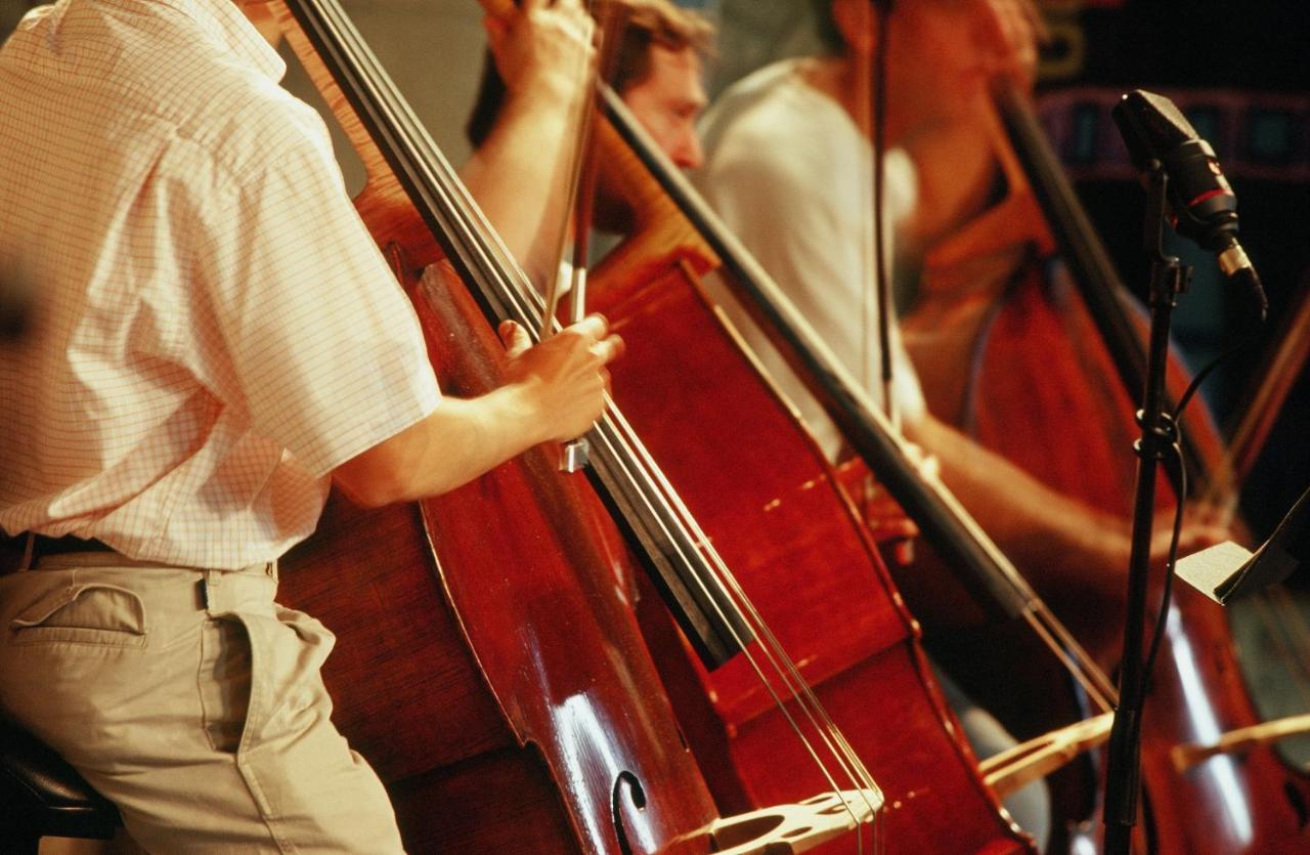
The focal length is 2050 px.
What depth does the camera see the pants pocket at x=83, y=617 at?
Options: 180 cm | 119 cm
180 cm

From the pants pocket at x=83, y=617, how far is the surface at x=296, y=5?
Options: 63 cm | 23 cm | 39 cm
63 cm

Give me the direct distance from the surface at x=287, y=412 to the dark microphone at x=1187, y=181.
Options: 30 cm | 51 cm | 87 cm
87 cm

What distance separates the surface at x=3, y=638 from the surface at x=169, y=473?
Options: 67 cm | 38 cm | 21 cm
21 cm

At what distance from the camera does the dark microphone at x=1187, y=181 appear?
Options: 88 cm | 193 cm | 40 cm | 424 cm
193 cm

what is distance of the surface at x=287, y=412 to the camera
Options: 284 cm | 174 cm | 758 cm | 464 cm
174 cm

